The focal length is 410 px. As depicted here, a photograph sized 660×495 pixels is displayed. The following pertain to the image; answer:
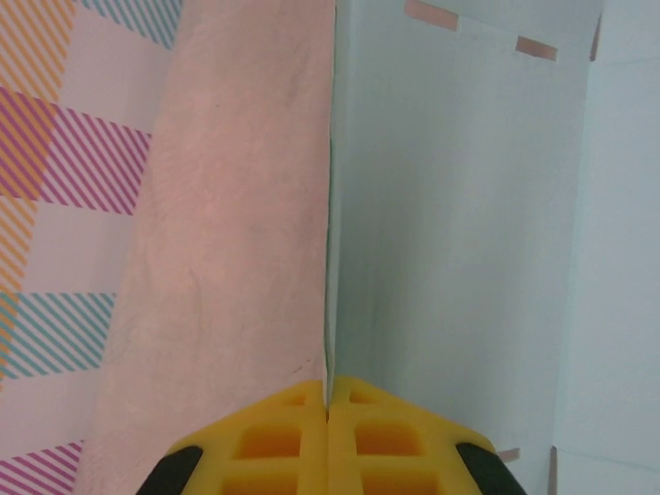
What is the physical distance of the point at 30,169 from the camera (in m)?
0.35

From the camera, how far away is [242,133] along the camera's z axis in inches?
12.34

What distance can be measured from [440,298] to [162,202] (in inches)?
12.23

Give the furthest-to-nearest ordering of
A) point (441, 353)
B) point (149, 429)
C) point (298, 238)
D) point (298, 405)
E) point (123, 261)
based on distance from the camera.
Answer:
1. point (123, 261)
2. point (149, 429)
3. point (298, 238)
4. point (441, 353)
5. point (298, 405)

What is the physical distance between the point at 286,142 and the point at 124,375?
285mm

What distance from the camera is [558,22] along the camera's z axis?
0.15m

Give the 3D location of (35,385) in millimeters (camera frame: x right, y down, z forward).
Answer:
(-289, 137, 401)

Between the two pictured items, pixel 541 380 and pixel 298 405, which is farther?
pixel 541 380

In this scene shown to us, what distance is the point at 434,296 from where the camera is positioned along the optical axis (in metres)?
0.14

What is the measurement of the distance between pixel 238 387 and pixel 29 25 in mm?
334

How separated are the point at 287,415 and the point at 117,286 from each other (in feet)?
1.39

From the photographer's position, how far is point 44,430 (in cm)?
42.0

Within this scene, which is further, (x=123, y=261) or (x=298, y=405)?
(x=123, y=261)

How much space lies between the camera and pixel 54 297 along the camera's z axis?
39.2cm

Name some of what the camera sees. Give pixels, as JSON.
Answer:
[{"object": "blue panel", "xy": [453, 228]}]

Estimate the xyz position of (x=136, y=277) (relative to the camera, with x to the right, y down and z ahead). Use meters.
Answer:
(-0.184, 0.029, 0.395)

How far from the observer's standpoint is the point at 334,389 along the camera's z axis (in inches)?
3.24

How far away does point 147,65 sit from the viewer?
1.308 feet
